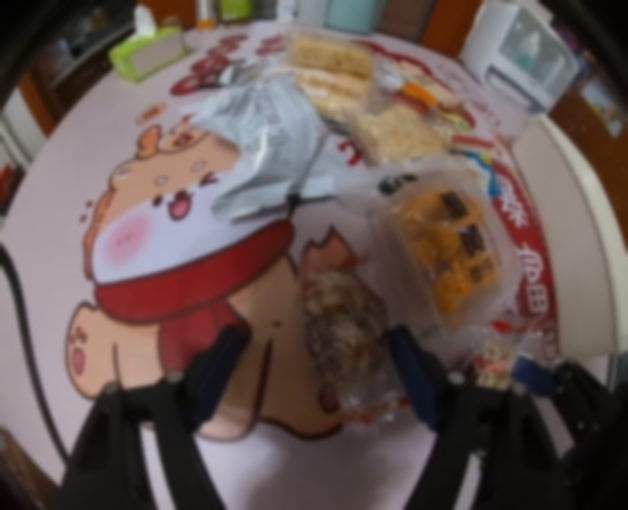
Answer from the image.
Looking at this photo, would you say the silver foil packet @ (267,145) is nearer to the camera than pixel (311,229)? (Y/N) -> Y
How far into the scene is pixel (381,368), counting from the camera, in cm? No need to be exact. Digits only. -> 10
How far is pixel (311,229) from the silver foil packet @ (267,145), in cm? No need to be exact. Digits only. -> 6
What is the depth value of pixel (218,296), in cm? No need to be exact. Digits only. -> 13
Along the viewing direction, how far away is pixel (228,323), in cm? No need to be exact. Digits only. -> 12
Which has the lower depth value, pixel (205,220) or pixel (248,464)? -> pixel (248,464)
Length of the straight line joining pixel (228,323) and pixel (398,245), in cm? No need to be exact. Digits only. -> 10
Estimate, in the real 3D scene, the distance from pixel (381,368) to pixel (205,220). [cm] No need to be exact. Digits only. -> 13
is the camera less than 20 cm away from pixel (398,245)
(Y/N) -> Y
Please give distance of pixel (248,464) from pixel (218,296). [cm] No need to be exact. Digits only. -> 10
